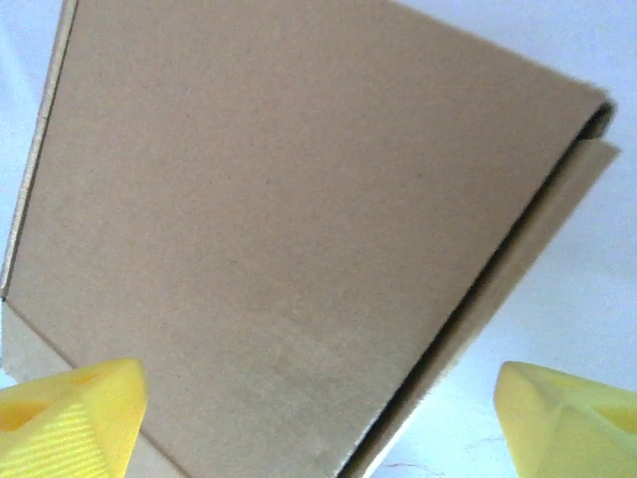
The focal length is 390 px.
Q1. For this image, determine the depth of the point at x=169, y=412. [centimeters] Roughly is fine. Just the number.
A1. 13

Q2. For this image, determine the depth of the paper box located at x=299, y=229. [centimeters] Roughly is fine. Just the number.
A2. 10

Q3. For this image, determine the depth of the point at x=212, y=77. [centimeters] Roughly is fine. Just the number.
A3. 10

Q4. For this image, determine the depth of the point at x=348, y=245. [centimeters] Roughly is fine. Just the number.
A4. 9

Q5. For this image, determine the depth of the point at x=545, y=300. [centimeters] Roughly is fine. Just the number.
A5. 13

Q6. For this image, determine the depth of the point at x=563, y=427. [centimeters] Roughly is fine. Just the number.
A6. 7

